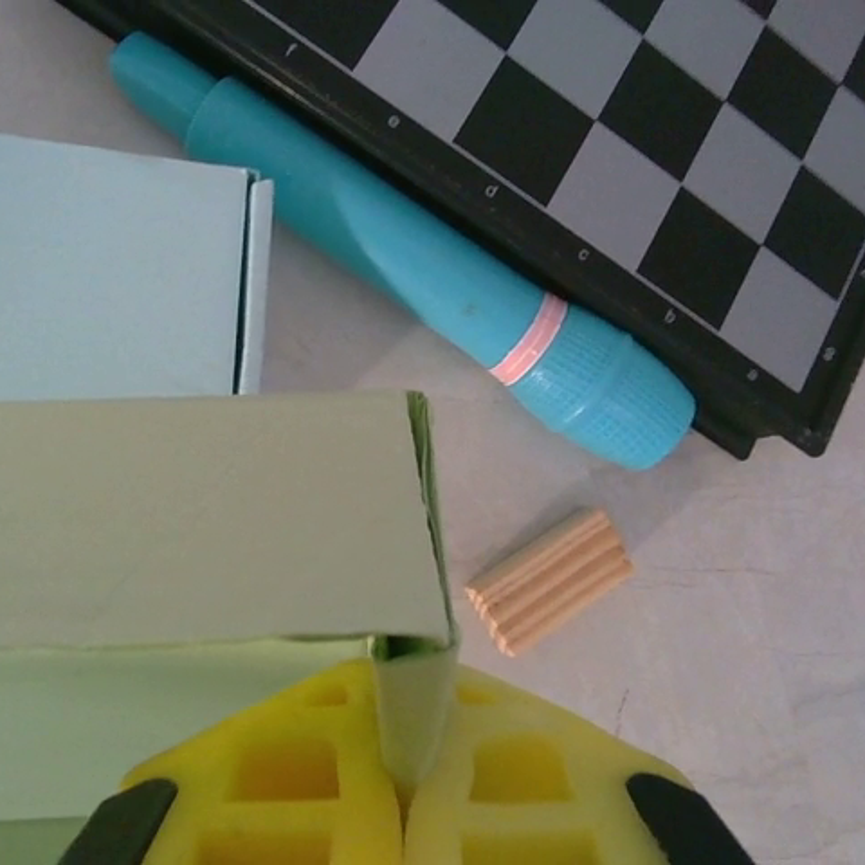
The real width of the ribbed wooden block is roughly 3.1 cm.
